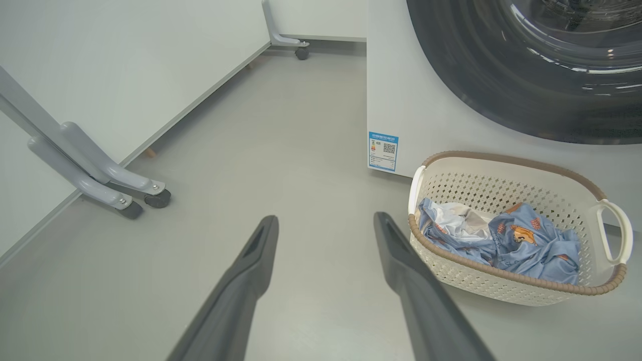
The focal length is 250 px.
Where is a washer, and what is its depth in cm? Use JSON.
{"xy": [416, 90], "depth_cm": 43.1}
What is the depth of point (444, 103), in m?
0.424
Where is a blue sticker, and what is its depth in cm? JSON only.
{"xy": [384, 151], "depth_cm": 56.8}
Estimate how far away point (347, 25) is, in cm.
101.8
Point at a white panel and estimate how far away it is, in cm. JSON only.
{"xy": [126, 59], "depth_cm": 65.0}
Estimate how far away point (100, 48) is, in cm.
59.2
